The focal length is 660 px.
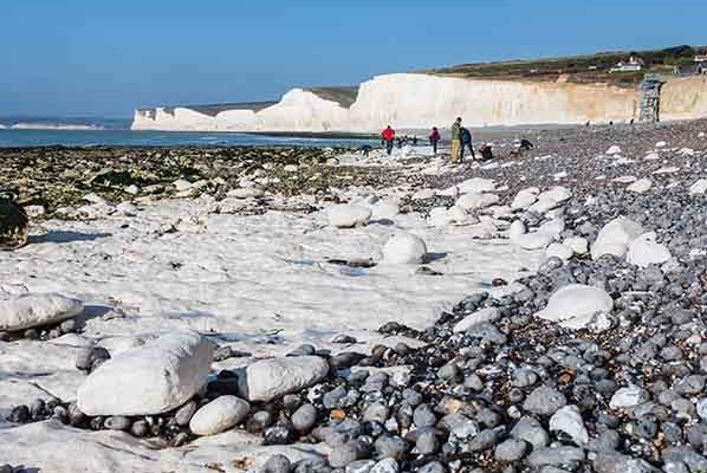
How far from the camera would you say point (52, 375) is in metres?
4.15

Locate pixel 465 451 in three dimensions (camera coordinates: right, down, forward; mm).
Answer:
(502, 965, 2987)

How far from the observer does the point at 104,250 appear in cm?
821

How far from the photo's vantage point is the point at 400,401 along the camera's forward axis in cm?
350

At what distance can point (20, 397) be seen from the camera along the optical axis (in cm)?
378

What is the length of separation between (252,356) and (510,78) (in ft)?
244

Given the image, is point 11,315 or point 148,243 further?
point 148,243

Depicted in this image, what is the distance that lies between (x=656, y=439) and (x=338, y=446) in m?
1.41

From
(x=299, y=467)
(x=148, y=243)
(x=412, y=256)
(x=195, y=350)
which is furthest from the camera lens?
(x=148, y=243)

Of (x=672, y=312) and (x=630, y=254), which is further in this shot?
(x=630, y=254)

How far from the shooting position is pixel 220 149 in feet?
130

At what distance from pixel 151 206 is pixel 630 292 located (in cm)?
994

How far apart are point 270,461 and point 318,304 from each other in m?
3.02

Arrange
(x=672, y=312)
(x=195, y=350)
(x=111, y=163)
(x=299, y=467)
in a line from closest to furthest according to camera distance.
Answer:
(x=299, y=467) < (x=195, y=350) < (x=672, y=312) < (x=111, y=163)

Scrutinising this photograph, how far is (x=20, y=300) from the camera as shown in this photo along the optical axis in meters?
4.97

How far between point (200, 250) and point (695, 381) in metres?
6.16

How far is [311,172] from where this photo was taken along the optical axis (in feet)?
68.7

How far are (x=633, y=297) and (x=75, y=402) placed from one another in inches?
151

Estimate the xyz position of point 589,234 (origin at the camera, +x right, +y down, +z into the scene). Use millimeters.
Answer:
(2644, -21, 7419)

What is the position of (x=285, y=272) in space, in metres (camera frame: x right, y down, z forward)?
(-0.74, 0.39, 7.11)

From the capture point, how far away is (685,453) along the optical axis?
8.90ft

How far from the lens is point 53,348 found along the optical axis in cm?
464

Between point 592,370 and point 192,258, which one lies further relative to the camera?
point 192,258
